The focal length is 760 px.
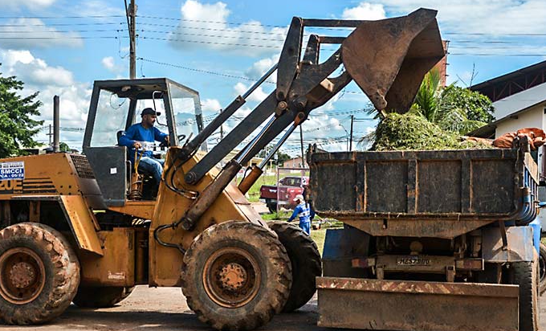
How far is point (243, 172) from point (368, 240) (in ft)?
7.31

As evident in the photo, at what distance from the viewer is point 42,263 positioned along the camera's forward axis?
9286 mm

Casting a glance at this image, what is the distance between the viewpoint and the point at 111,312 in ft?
35.0

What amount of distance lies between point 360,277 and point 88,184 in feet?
12.4

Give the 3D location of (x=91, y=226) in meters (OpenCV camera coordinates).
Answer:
(-2.31, 0.77, 9.71)

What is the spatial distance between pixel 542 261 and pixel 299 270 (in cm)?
455

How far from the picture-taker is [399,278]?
8.39m

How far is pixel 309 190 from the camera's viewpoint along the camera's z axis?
8237mm

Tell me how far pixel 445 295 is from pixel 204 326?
298 centimetres

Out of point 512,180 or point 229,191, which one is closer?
point 512,180

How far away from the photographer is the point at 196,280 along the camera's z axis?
8698 millimetres

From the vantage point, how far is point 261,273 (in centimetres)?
852

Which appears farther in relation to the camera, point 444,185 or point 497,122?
point 497,122

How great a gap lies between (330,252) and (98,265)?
3049 mm

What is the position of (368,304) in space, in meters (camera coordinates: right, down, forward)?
(1.01, 1.48, 8.09)

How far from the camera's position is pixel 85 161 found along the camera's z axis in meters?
10.1

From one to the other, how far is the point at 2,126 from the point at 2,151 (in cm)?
160

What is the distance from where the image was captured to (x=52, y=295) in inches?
360

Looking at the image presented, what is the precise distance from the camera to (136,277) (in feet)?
31.8

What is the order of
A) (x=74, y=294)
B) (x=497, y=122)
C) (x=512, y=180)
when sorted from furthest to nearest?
(x=497, y=122) → (x=74, y=294) → (x=512, y=180)

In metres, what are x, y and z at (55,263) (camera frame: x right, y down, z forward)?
(-2.62, 1.18, 9.16)

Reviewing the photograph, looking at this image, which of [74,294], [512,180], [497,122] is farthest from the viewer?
[497,122]

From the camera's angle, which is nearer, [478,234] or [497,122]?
[478,234]
